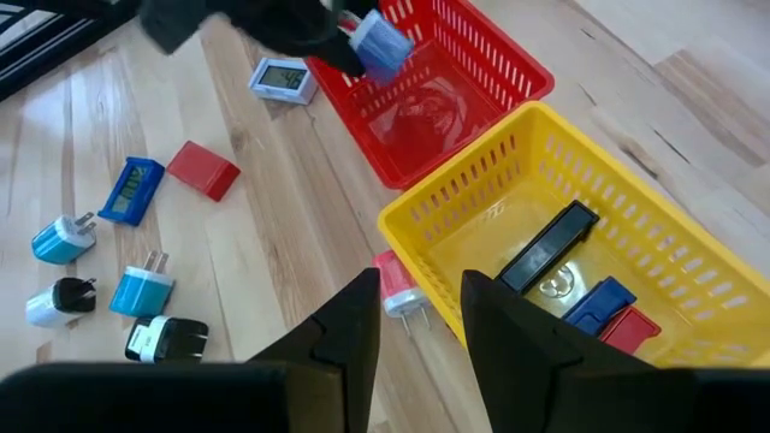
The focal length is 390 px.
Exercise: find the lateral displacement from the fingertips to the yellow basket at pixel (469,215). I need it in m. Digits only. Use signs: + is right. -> 0.044
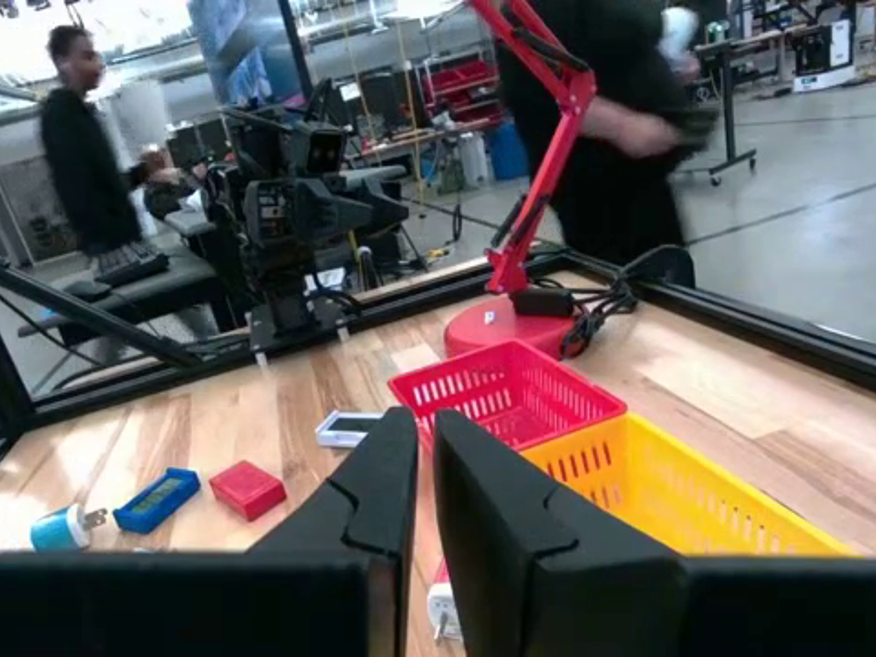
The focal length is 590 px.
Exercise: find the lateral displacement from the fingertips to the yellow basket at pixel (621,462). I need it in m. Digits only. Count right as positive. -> 0.133
